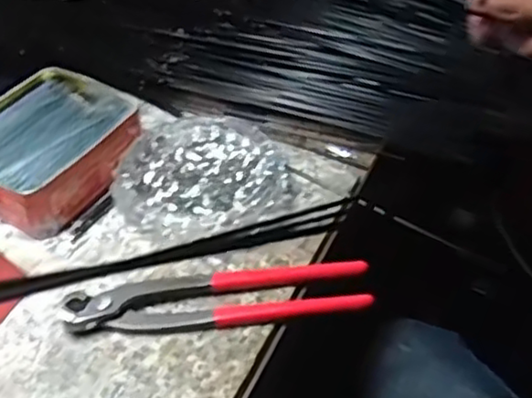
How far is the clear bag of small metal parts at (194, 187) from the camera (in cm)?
51.0
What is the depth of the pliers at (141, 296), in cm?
44.5
